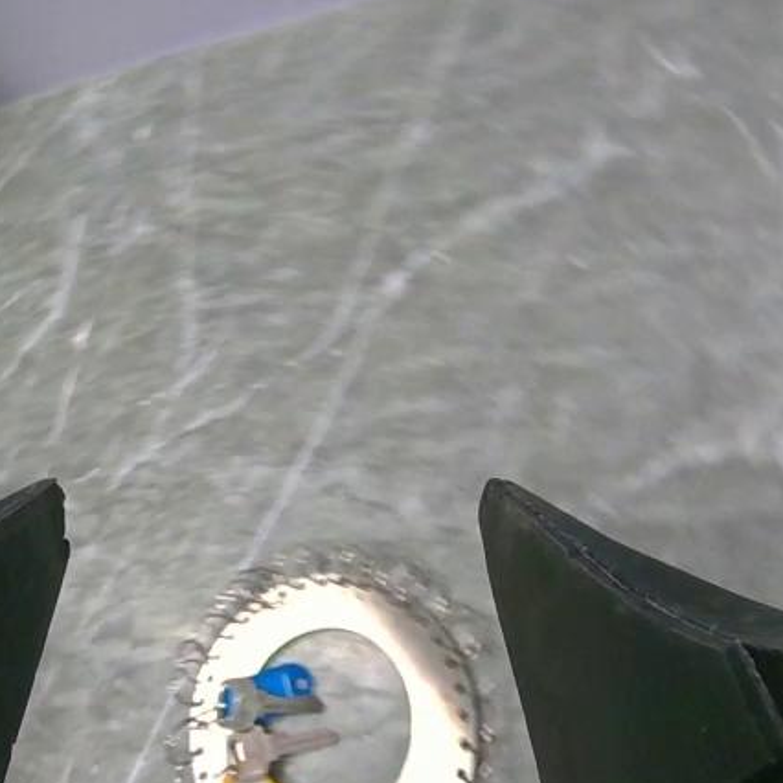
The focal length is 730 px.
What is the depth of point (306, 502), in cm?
39.4
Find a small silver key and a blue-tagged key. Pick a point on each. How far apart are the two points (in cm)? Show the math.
Small silver key: pixel (256, 747), depth ≈ 34.2 cm
Blue-tagged key: pixel (280, 692), depth ≈ 35.1 cm
Offset in the image plane ≈ 2.5 cm
Depth offset = 35.1 − 34.2 = 0.9 cm
Total distance = √(offset in the image plane² + depth offset²) = √(2.5² + 0.9²) = 2.7 cm
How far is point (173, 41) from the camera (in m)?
0.631
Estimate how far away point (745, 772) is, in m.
0.062
